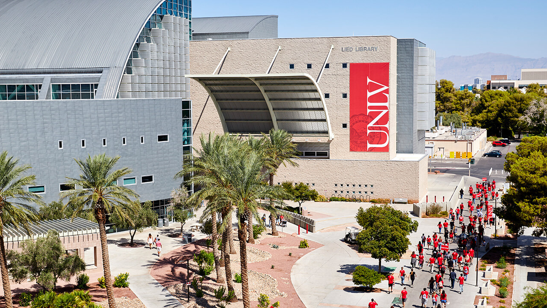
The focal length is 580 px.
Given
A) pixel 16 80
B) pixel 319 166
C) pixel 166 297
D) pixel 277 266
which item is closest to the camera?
pixel 166 297

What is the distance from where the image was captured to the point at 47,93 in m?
55.5

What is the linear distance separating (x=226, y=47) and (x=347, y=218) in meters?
25.1

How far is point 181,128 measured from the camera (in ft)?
188

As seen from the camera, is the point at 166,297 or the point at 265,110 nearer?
the point at 166,297

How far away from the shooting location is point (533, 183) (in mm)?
41719

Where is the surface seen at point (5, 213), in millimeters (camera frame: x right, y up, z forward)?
(-13588, -3009, 29547)

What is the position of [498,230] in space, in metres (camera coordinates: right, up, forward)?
(20.26, -6.89, 52.53)

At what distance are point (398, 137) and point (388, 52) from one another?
42.2 feet

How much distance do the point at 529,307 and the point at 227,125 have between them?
163 feet

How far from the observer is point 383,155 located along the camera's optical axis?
6512cm

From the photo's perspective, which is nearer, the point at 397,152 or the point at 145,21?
the point at 145,21

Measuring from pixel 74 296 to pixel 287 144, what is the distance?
3065 cm

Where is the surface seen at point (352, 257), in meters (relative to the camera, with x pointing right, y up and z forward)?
(6.00, -7.86, 44.44)

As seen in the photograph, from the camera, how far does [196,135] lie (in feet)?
233

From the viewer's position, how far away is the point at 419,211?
57.7 m

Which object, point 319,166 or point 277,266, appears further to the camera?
point 319,166

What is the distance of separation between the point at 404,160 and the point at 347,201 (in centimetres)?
777

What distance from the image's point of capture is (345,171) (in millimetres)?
65750

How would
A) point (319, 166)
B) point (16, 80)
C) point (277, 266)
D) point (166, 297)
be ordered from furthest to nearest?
1. point (319, 166)
2. point (16, 80)
3. point (277, 266)
4. point (166, 297)

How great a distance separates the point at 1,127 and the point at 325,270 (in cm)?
2780

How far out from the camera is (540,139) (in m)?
49.7

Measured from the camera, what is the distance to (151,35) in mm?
60094
